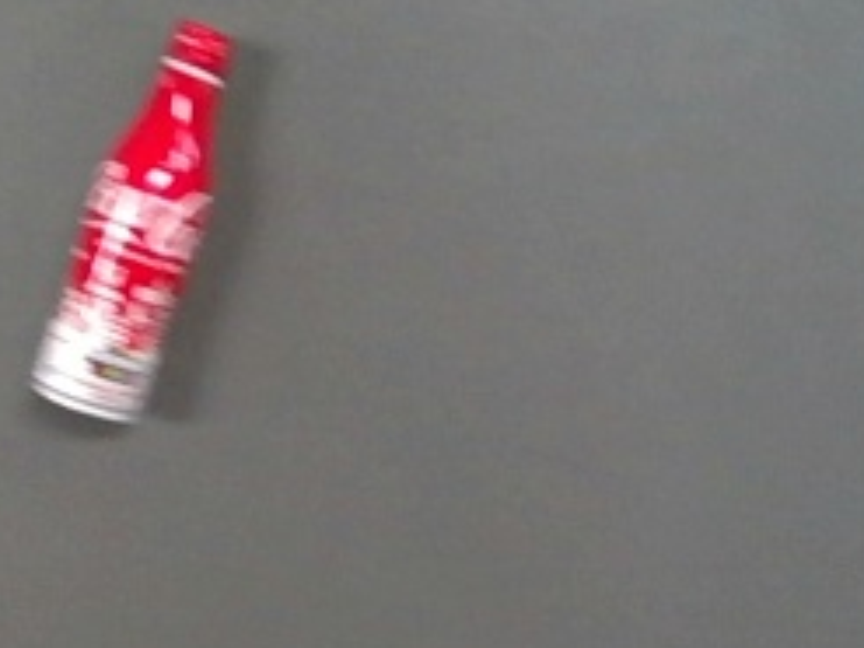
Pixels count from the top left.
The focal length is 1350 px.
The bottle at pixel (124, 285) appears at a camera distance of 62.4 cm.
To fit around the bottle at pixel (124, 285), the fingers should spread 5.3 cm.
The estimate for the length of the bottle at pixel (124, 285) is 18.9 cm.
